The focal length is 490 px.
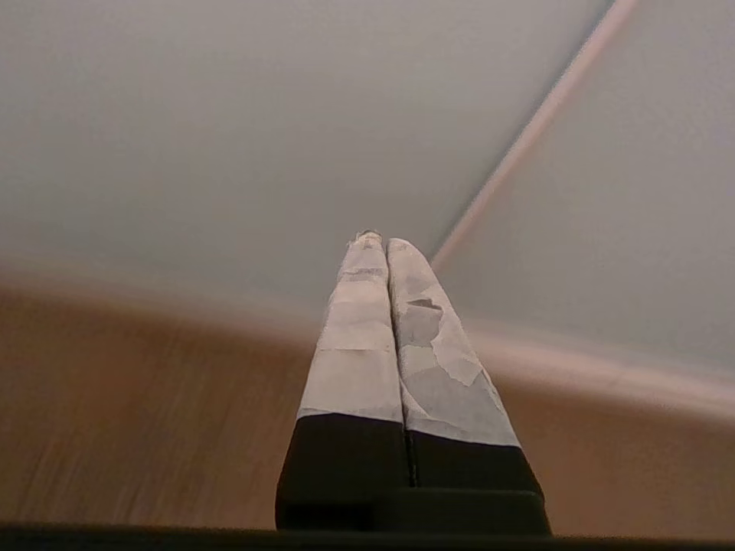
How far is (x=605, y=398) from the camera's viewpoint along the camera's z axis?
85.3 centimetres

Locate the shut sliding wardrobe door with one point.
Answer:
(188,114)

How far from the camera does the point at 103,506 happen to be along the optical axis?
719mm

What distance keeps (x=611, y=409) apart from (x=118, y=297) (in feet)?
2.955

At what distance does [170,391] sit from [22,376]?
0.241m

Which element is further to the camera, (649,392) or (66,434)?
(649,392)

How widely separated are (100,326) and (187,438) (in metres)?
0.257

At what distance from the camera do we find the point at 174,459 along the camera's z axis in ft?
2.542

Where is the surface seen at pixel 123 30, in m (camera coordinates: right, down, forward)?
(-0.210, -0.212, 0.409)

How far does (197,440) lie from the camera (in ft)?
2.615

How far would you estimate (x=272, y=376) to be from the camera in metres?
0.877

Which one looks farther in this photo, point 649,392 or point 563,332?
point 649,392

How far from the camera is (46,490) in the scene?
0.710 m

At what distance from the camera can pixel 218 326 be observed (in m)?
0.887

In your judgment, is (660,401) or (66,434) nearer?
(66,434)

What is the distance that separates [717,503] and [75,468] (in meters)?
1.170

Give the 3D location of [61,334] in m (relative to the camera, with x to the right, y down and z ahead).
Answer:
(-0.529, 0.101, 0.814)

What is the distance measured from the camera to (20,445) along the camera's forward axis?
0.729 meters
